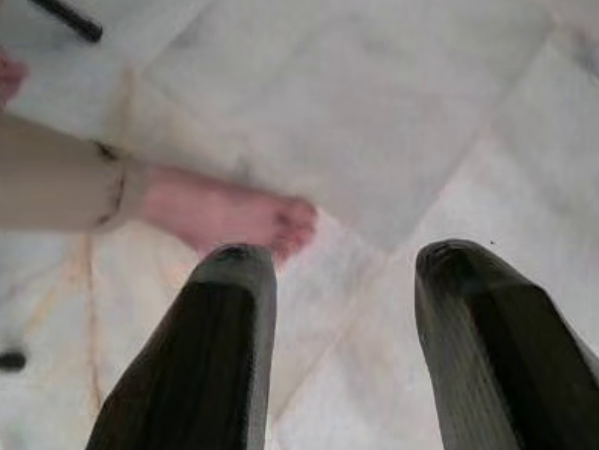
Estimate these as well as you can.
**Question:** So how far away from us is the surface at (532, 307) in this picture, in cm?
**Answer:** Roughly 7.1 centimeters.

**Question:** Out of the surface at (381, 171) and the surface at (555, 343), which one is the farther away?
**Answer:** The surface at (381, 171).

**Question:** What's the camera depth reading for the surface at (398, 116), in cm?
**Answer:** Roughly 68.6 centimeters.

